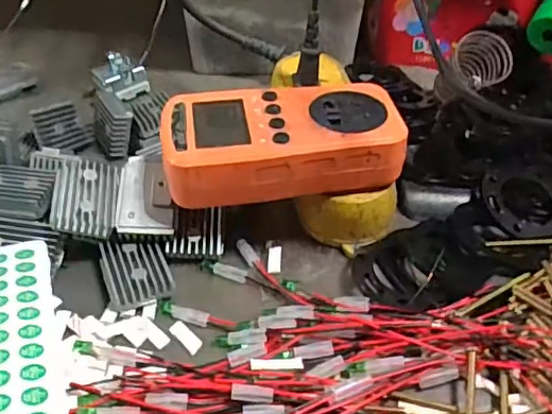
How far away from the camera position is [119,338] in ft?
0.970

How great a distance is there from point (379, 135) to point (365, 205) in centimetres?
3.9

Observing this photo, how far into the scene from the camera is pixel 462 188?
14.82 inches

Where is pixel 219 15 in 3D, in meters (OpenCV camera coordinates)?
(-0.048, -0.163, 0.503)

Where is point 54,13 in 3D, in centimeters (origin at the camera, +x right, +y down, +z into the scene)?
(-21.7, -19.0, 57.8)

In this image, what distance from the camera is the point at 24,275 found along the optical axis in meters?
0.293

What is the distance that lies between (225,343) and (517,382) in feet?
0.452

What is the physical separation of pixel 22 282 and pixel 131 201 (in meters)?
0.072

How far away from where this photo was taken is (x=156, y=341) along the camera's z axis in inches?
11.60

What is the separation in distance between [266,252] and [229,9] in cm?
25.5

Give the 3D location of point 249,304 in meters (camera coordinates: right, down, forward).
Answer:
(-0.014, 0.052, 0.316)

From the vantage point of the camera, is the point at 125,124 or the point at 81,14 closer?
the point at 125,124

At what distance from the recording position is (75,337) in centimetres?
29.2

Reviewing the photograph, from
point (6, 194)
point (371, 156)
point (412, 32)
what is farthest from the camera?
point (412, 32)

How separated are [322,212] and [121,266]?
0.114 meters

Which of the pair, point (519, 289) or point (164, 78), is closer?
point (519, 289)

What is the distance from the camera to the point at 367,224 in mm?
328

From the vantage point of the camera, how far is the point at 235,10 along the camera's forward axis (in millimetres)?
501

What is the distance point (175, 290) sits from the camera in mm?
317

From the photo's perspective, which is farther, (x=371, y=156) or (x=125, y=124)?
(x=125, y=124)

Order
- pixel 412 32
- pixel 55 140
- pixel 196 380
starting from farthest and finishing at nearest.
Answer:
pixel 412 32 → pixel 55 140 → pixel 196 380

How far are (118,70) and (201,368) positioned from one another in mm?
285

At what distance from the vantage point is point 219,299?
1.047 ft
